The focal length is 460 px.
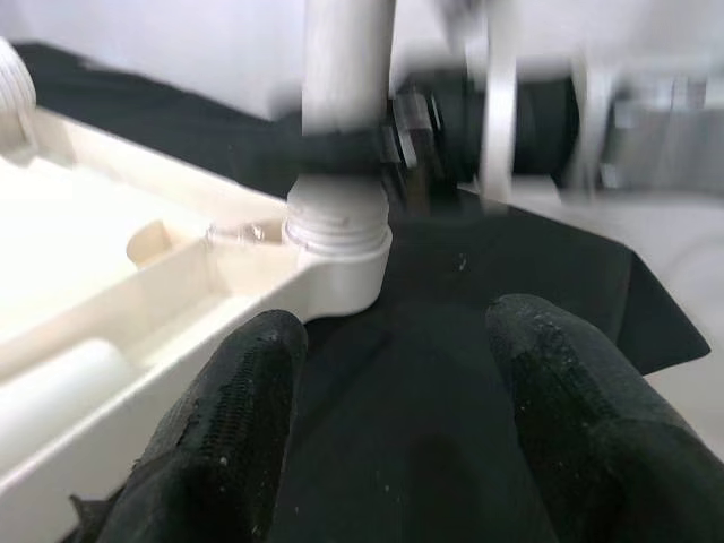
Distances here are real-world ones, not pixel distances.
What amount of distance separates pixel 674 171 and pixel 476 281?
15.5cm

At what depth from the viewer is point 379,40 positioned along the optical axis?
188mm

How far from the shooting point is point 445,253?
340 millimetres

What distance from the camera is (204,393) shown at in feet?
0.223

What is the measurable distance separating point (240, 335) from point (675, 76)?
0.560 ft

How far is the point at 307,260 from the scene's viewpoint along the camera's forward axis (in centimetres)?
23.2

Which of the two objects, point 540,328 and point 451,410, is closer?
point 540,328

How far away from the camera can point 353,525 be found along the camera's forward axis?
173 millimetres

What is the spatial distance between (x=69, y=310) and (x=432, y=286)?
0.663 ft

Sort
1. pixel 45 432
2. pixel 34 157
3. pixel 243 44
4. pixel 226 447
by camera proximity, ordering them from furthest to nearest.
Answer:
pixel 243 44 → pixel 34 157 → pixel 45 432 → pixel 226 447

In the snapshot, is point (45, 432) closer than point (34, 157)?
Yes

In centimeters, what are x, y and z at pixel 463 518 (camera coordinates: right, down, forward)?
(3.7, 9.7, 17.8)

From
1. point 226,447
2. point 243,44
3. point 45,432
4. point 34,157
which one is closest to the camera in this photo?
point 226,447

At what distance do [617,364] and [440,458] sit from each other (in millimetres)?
150

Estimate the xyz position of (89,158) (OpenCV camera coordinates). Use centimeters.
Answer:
(-20.4, -8.2, 33.4)

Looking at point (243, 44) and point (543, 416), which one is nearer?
point (543, 416)

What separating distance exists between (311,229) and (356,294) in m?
0.049

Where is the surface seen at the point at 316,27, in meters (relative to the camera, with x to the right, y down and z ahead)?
(-0.022, -0.101, 0.190)

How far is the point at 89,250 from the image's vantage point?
0.247 m

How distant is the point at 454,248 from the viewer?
349 millimetres

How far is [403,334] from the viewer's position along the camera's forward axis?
26.1 centimetres

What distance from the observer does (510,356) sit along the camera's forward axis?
8.7cm

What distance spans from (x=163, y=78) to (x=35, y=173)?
0.381 meters
